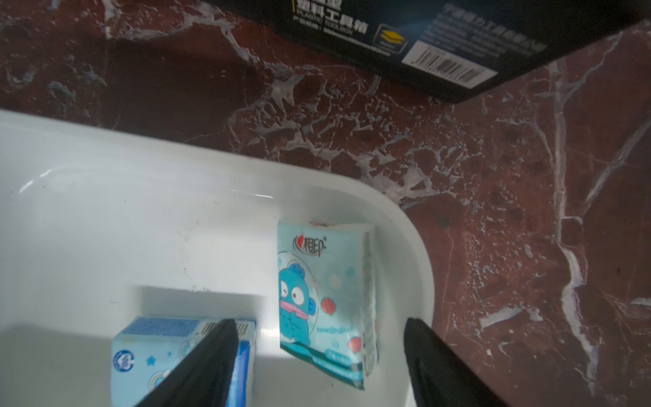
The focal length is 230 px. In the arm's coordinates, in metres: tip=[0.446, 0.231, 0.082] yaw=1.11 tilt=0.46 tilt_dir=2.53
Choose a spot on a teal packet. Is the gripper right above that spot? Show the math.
Teal packet: at (326, 266)
Going straight down, the gripper lands at: (318, 309)
Offset right in the picture ≈ 0.003 m
Offset up in the picture ≈ 0.021 m
Picture right, in the arm's axes = (cos(yaw), sin(yaw)) = (cos(1.11), sin(1.11)) = (0.445, 0.896)
Picture up, in the arm's axes = (-sin(yaw), cos(yaw)) = (-0.896, 0.445)
Move = offset right × picture right + offset up × picture up = 0.003 × (0.445, 0.896) + 0.021 × (-0.896, 0.445) = (-0.017, 0.012) m
Target = tip + move = (0.446, 0.231) + (-0.017, 0.012) = (0.429, 0.243) m
Length of the move = √((-0.017)² + 0.012²) = 0.021 m
Lined up (within 0.02 m)? 0.021 ≥ 0.02, so no
